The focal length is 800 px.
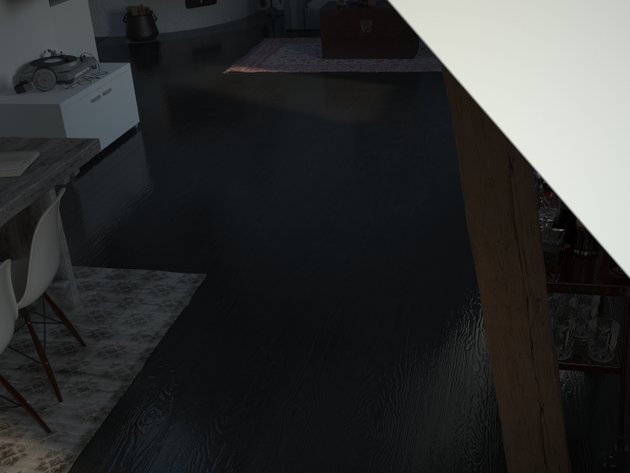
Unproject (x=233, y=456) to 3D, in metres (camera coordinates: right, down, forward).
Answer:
(-0.29, 0.78, 2.85)

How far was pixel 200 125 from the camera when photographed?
632cm

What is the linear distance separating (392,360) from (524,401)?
4.56ft

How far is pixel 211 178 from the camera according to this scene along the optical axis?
5276mm

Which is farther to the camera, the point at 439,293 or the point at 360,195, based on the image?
the point at 360,195

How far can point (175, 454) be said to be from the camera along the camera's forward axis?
9.46 feet

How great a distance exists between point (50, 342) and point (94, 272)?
642 mm

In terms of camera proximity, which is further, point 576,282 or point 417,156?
point 417,156

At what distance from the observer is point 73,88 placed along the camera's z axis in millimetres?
5598

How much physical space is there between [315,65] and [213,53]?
1.36m

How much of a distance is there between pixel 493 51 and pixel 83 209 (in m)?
4.46

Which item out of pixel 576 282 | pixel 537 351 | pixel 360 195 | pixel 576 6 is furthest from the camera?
pixel 360 195

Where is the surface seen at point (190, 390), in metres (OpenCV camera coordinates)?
(-0.49, 0.61, 3.22)

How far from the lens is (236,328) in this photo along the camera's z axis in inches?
142

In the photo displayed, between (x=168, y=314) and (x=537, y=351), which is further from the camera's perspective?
(x=168, y=314)

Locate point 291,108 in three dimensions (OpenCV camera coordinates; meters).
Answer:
(-0.19, -1.05, 6.59)

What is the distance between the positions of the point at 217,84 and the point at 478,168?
19.6 ft

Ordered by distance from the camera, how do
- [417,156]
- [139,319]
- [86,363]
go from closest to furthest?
[86,363] → [139,319] → [417,156]

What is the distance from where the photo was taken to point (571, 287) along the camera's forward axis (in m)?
2.34

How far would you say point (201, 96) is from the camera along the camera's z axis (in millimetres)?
7072

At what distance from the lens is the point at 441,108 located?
20.8 ft

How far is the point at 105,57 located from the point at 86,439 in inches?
254

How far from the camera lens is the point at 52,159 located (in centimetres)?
345
